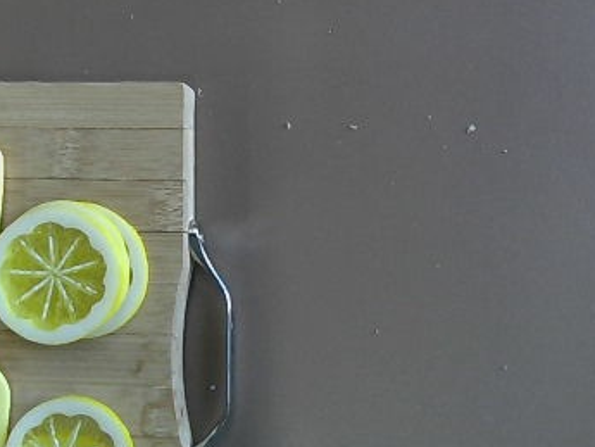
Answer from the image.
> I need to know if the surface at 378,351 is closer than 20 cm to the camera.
no
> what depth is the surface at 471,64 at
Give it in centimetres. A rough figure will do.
roughly 35 cm
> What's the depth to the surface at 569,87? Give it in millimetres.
roughly 348 mm
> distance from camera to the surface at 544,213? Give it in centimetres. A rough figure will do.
roughly 35 cm
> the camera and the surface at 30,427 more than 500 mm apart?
no
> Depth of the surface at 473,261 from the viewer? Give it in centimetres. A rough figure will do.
roughly 35 cm
